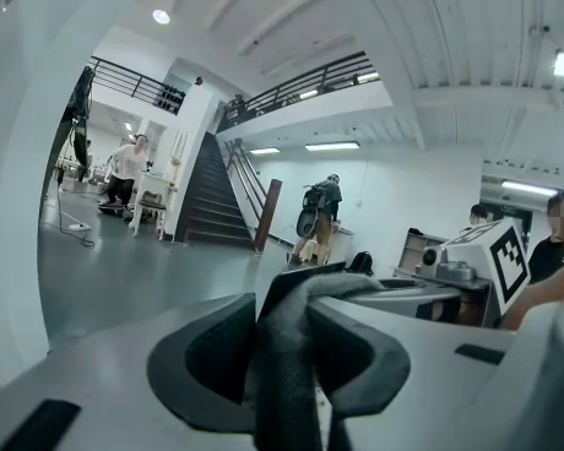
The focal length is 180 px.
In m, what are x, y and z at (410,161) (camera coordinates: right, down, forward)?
(2.175, -1.041, 2.667)

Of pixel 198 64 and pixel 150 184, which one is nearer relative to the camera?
pixel 150 184

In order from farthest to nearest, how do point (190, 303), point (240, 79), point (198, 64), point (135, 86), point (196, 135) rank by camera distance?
point (240, 79) > point (198, 64) > point (135, 86) > point (196, 135) > point (190, 303)

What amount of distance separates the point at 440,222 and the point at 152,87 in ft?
24.753

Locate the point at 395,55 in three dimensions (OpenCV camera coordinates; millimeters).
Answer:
(1059, -1501, 1125)

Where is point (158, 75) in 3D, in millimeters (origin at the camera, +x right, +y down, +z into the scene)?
(-3787, -4574, 3915)

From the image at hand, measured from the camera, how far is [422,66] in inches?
48.52

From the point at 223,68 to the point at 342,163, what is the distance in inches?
211.49

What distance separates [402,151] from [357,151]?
0.898m

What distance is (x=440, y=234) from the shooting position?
7.483 ft

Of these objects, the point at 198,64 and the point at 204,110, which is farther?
the point at 198,64

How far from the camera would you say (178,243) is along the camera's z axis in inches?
84.01

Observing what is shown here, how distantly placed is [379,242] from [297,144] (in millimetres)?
3059

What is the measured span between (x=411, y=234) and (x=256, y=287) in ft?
7.751

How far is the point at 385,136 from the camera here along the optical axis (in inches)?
112.31

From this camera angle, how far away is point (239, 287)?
159.5 centimetres

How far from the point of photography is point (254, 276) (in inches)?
76.83

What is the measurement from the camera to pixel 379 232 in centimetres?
294.5

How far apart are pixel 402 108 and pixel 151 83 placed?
6552 mm

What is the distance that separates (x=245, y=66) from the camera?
523.7 cm

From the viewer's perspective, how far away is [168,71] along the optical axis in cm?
404.7

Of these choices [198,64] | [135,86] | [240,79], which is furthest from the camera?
[240,79]
